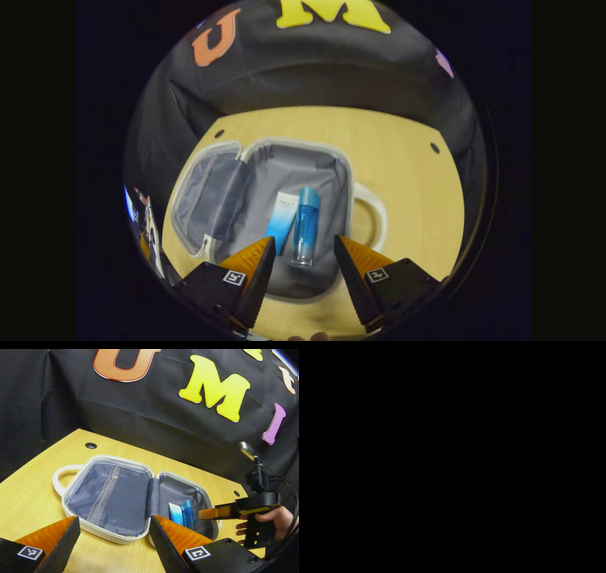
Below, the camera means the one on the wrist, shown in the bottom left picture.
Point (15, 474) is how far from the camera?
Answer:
approximately 26.7cm
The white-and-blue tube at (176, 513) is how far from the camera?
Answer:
approximately 40.0cm
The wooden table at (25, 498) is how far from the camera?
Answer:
approximately 23.6cm
